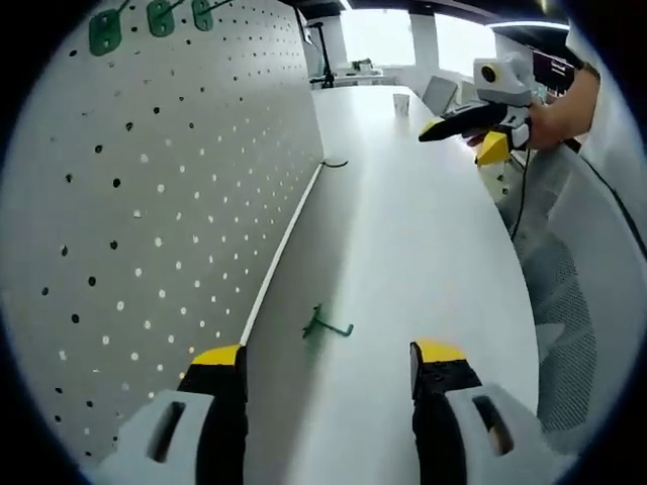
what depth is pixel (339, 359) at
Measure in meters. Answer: Roughly 0.192 meters from the viewpoint.
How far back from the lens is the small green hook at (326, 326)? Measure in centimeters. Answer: That's 21.4 centimeters.
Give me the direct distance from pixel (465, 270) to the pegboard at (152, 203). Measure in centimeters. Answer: Looks like 32.3 centimeters.
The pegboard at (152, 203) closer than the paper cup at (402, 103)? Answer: yes
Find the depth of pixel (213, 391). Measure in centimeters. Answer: It's about 5.3 centimeters away.
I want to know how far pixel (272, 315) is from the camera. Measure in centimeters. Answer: I'd say 23.5 centimeters.
